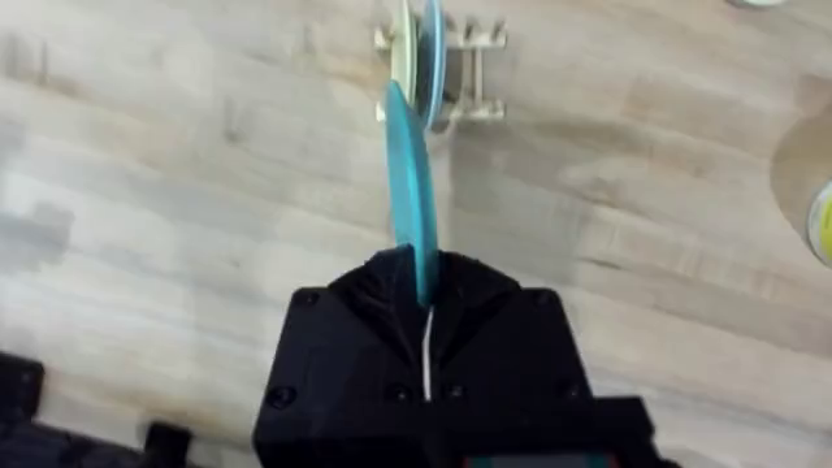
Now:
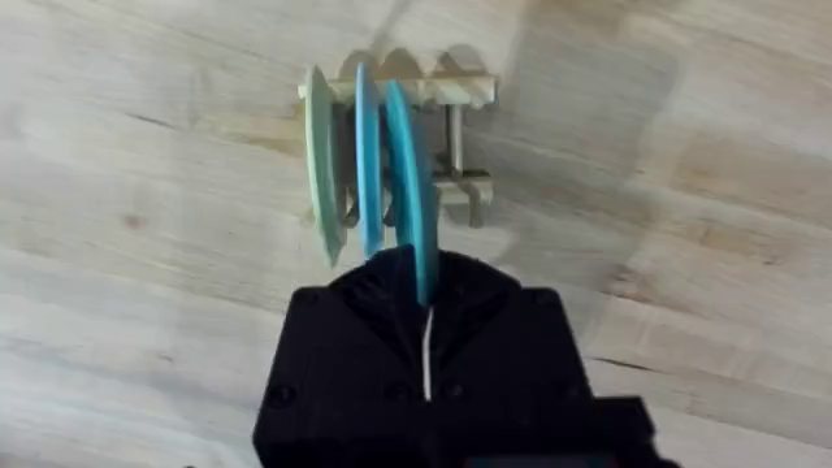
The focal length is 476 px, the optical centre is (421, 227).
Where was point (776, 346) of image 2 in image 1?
[712, 244]
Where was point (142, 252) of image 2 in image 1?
[234, 164]
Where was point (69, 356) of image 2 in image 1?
[149, 261]
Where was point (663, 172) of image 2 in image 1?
[618, 105]
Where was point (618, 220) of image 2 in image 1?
[590, 140]
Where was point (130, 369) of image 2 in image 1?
[200, 273]
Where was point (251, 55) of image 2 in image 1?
[343, 17]
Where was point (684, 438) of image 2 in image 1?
[655, 333]
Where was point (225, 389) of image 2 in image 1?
[280, 291]
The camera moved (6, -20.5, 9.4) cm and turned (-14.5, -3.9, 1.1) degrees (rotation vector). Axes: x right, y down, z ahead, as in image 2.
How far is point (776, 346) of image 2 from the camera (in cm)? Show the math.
Match in image 1: (712, 244)
Lens distortion: small
Corrected for the turn = (712, 244) rotated by (14.5, 3.9, -1.1) degrees = (766, 113)
Parallax in y = 113 - 346 = -233 px
Pixels from centre = 113 - 227 = -114 px
Depth = (focal length · move down - pixels from centre · move ahead) / parallax = (476 · (-20.5) - (-114) · 9.4) / (-233) = (-9758 - (-1071.6)) / (-233) = -8686.4 / (-233) = 37.3 cm
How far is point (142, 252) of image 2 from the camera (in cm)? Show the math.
Match in image 1: (234, 164)
Lens distortion: small
Corrected for the turn = (234, 164) rotated by (14.5, 3.9, -1.1) degrees = (257, 41)
Parallax in y = 41 - 252 = -211 px
Pixels from centre = 41 - 227 = -186 px
Depth = (focal length · move down - pixels from centre · move ahead) / parallax = (476 · (-20.5) - (-186) · 9.4) / (-211) = (-9758 - (-1748.4)) / (-211) = -8009.6 / (-211) = 38.0 cm
